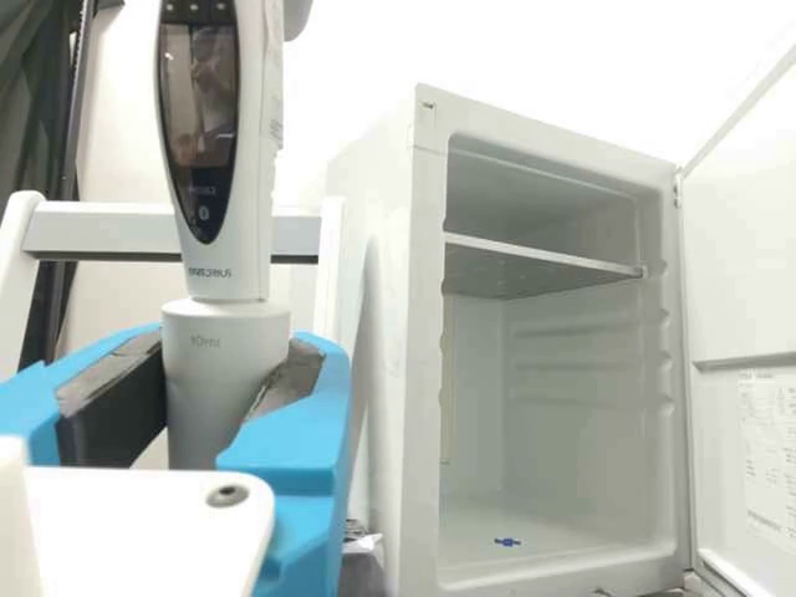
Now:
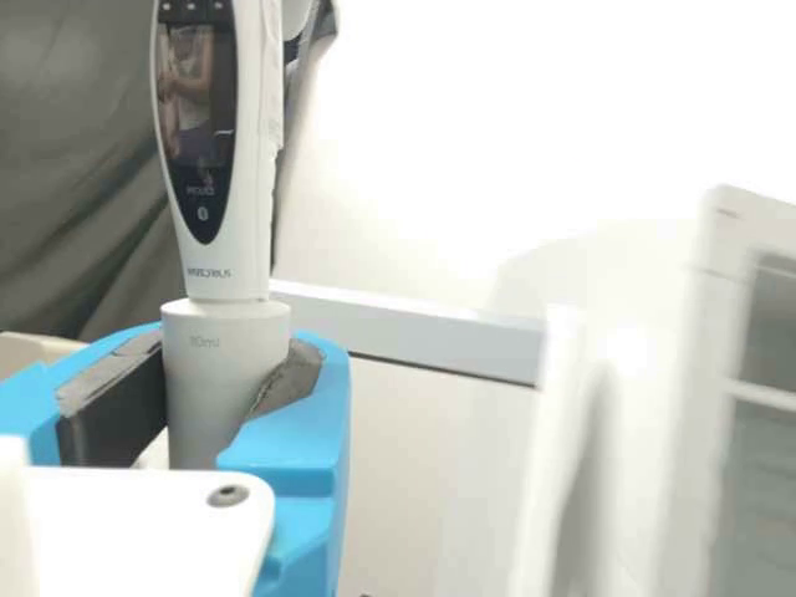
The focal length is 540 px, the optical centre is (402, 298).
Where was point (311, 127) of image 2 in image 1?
[105, 101]
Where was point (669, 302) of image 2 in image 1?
[397, 175]
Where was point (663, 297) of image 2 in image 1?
[394, 174]
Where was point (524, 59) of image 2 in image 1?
[313, 30]
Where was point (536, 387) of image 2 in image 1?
[314, 257]
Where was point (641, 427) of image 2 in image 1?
[389, 269]
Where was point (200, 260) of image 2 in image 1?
moved
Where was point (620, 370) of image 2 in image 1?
[376, 237]
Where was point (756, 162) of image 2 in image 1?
[489, 101]
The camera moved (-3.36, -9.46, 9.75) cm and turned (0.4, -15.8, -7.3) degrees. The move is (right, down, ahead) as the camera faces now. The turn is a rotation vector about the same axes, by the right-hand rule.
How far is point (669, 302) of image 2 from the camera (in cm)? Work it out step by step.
In image 1: (397, 175)
Lens distortion: small
With the camera's turn undone = (397, 175) rotated by (-0.4, 15.8, 7.3) degrees = (565, 184)
Shift in y = 184 − 302 = -118 px
Pixels from centre = 184 − 298 = -114 px
Depth = (focal length × move down − pixels from centre × move ahead) / shift = (540 × (-9.46) − (-114) × 9.75) / (-118) = (-5108.4 − (-1111.5)) / (-118) = -3996.9 / (-118) = 33.9 cm
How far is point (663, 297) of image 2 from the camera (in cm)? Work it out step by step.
In image 1: (394, 174)
Lens distortion: small
With the camera's turn undone = (394, 174) rotated by (-0.4, 15.8, 7.3) degrees = (562, 183)
Shift in y = 183 − 297 = -114 px
Pixels from centre = 183 − 298 = -115 px
Depth = (focal length × move down − pixels from centre × move ahead) / shift = (540 × (-9.46) − (-115) × 9.75) / (-114) = (-5108.4 − (-1121.25)) / (-114) = -3987.15 / (-114) = 35.0 cm
